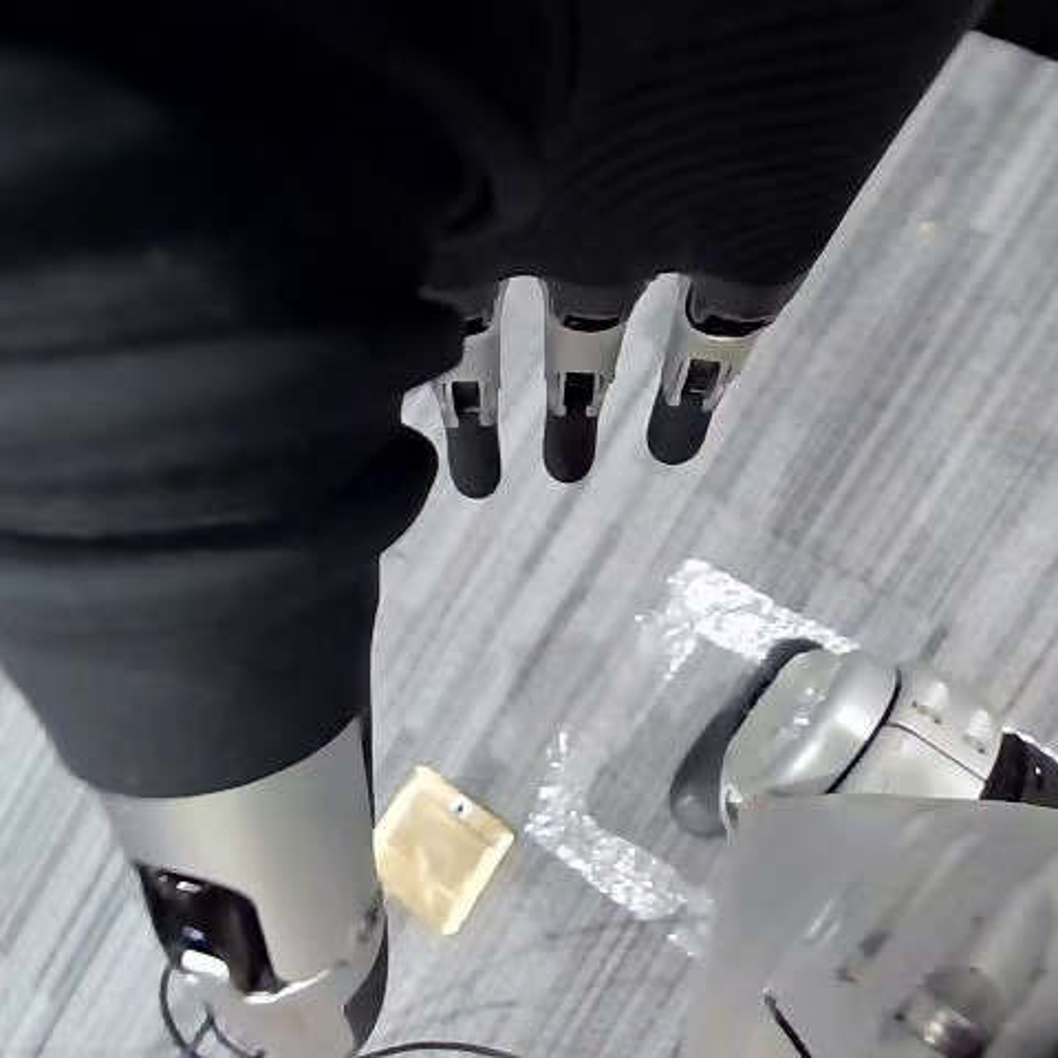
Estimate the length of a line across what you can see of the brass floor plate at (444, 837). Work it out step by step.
Actual size ≈ 10.4 cm
Edge pixels: (399, 899), (471, 801)
Size in the image = √((471 − 399)² + (899 − 801)²) = 122 px
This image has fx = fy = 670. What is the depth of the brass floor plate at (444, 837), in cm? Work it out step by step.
Distance from the camera = focal length × actual size / size in the image = 670 × 10.4 / 122 = 57.1 cm
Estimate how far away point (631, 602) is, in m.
0.60
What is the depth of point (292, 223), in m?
0.04
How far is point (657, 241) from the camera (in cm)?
7.3
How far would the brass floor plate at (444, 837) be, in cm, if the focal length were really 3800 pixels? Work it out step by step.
Distance from the camera = focal length × actual size / size in the image = 3800 × 10.4 / 122 = 323.9 cm
